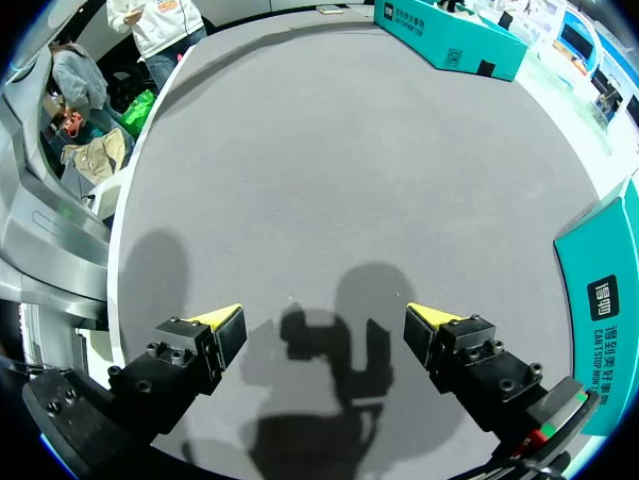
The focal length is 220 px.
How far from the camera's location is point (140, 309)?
20.9cm

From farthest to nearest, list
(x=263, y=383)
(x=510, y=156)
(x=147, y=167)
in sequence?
(x=147, y=167) > (x=510, y=156) > (x=263, y=383)

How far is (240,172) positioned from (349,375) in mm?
251

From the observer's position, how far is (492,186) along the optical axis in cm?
22.5

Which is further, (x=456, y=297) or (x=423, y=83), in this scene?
(x=423, y=83)

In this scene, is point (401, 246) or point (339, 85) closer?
point (401, 246)

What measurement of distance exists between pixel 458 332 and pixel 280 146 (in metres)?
0.27

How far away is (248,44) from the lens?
426 millimetres

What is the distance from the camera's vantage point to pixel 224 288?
0.21m

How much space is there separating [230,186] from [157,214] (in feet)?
0.39

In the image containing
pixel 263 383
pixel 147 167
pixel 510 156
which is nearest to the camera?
pixel 263 383

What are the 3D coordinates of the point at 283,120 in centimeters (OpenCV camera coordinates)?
(-5.2, -16.7, 28.3)

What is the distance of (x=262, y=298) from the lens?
8.08 inches

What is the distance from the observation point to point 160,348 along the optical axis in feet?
0.20

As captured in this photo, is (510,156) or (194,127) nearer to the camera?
(510,156)

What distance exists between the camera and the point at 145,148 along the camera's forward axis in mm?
309

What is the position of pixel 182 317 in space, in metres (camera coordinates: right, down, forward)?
(-0.150, 0.086, 0.203)

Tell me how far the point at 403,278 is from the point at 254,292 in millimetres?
142

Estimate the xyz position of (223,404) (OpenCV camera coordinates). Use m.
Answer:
(-0.098, 0.170, 0.169)

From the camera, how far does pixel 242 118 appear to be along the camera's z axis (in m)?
0.29

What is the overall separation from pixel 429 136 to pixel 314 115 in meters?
0.16

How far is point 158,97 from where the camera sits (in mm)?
388

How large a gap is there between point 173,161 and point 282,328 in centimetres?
29.2
